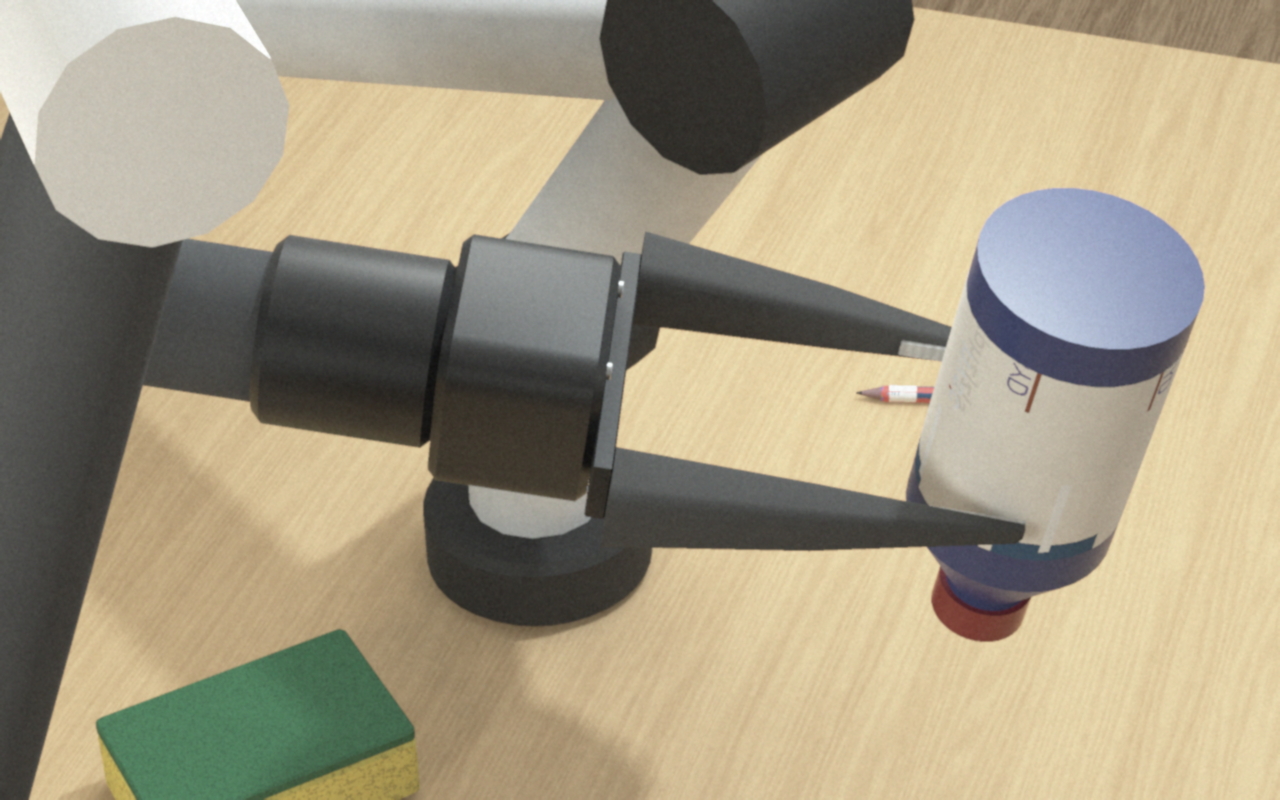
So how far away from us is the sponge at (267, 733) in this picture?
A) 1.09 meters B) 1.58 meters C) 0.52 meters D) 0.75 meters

A) 1.09 meters

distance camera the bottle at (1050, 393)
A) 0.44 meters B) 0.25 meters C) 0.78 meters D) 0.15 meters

C) 0.78 meters

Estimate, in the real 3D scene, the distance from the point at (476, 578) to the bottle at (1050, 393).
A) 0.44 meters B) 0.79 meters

A) 0.44 meters

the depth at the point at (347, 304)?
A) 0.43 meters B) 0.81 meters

B) 0.81 meters

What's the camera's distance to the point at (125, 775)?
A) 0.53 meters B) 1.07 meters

B) 1.07 meters

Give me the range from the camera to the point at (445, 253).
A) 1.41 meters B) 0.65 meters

A) 1.41 meters

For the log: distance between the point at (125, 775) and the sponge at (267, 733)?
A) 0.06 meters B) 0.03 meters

A) 0.06 meters

